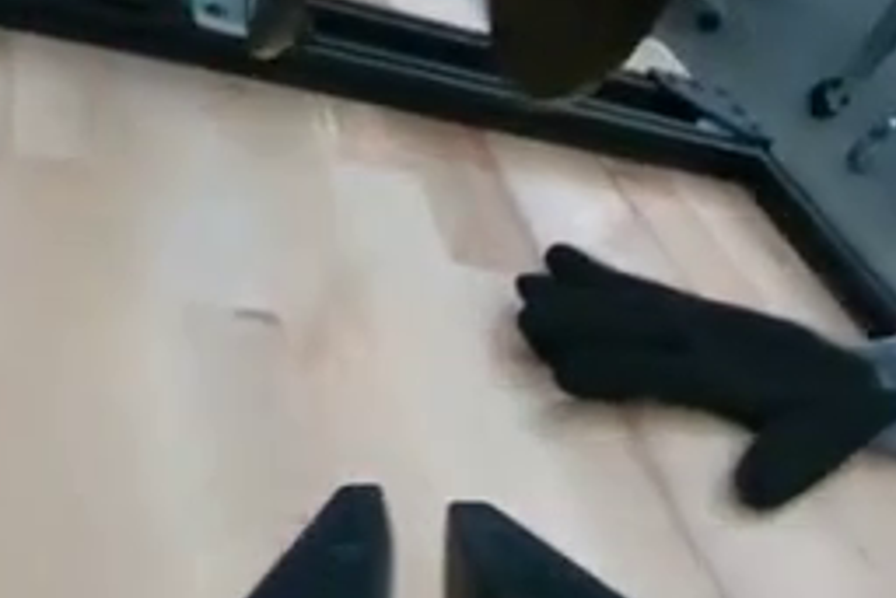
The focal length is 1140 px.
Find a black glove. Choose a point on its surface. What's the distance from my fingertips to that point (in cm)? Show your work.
Where the fingertips would meet: at (424, 540), depth ≈ 10.9 cm
Black glove: at (638, 340), depth ≈ 44.0 cm
Forward = object depth − fingertip depth = 44.0 − 10.9 = 33.1 cm
Right of the fingertips ≈ 11.5 cm
Down from the fingertips ≈ -2.1 cm
Distance = √(forward² + right² + down²) = √(33.1² + 11.5² + (-2.1)²) = 35.1 cm
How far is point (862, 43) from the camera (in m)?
3.293
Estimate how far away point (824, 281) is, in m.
0.576
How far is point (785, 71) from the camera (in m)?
3.337
